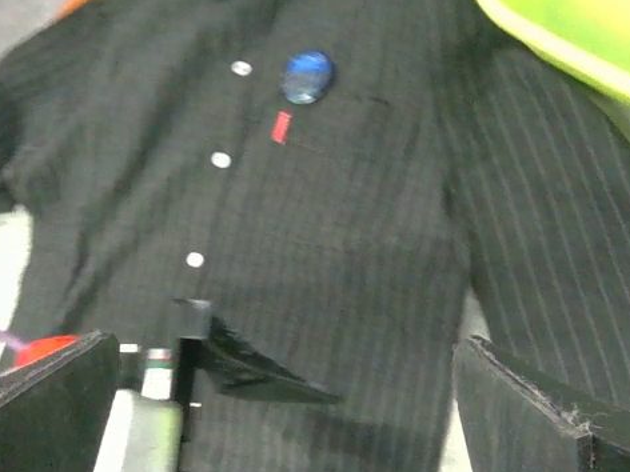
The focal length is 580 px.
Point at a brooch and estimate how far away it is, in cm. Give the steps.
Pixel: (307, 75)
Opposite edges: (308, 51), (308, 103)
Span in pixels = 103 - 51 = 52 px
True span ≈ 4.2 cm
Distance from the camera = focal length * true span / span in pixels = 580 * 4.2 / 52 = 46.8 cm
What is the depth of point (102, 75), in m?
0.542
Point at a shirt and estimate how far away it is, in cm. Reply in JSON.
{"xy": [358, 248], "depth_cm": 40.2}
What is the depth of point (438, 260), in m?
0.375
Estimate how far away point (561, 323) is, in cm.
34.4
